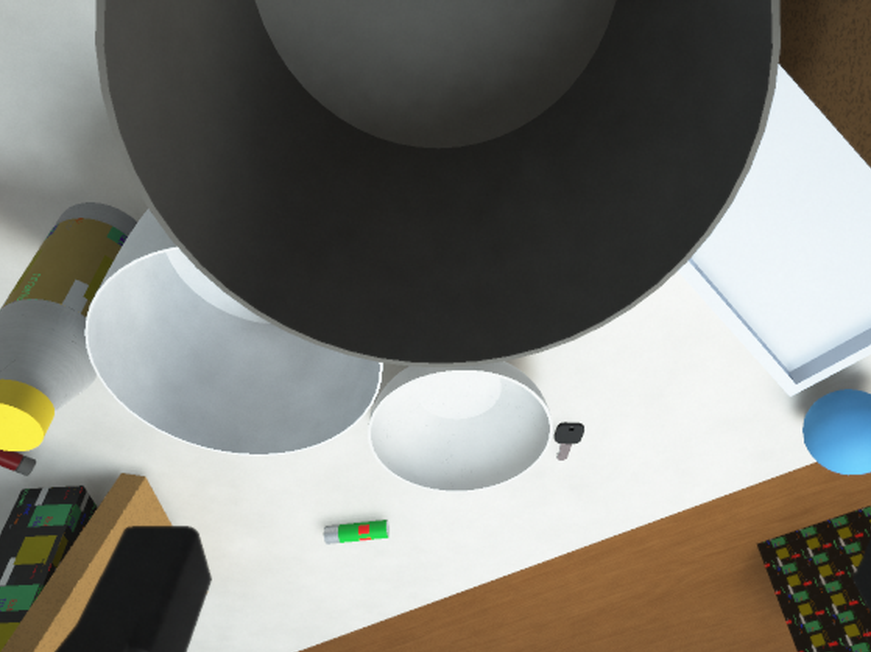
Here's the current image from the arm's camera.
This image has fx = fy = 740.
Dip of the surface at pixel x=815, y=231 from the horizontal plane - 0°
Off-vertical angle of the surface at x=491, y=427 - 51°
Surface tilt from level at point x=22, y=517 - 90°
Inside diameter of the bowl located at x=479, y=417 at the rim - 11 cm
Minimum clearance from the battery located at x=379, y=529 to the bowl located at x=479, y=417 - 10 cm
